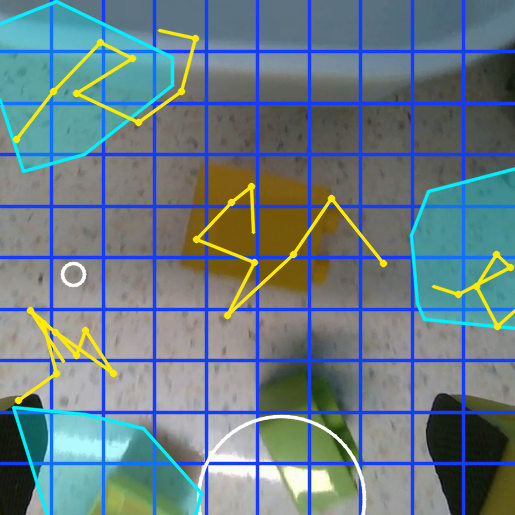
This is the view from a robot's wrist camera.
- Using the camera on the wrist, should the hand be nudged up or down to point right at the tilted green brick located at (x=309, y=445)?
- Down.
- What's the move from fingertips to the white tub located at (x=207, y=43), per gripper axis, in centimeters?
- Left by 0.6 centimeters, then up by 7.4 centimeters, then forward by 2.8 centimeters.
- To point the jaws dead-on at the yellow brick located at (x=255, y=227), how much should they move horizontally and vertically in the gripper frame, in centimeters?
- Right by 0.6 centimeters, then up by 2.7 centimeters.
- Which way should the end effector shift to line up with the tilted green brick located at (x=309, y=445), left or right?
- Right.
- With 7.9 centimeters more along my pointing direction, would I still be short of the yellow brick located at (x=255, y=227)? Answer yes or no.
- No.
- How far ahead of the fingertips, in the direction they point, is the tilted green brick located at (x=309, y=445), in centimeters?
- 1.9 centimeters.
